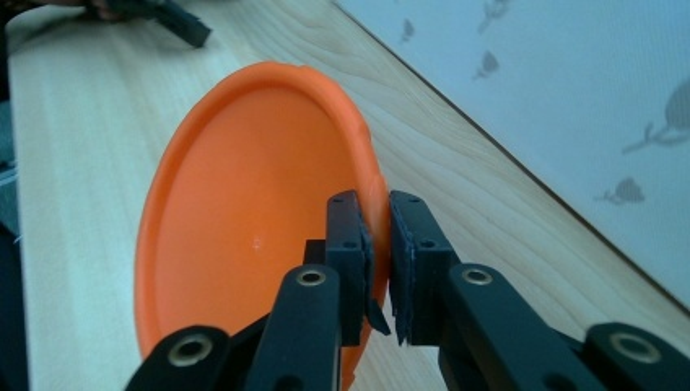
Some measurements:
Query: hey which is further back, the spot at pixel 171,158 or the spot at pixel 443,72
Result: spot at pixel 443,72
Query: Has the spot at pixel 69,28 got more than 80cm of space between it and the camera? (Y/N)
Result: N.
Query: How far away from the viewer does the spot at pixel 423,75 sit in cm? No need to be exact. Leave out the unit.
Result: 26
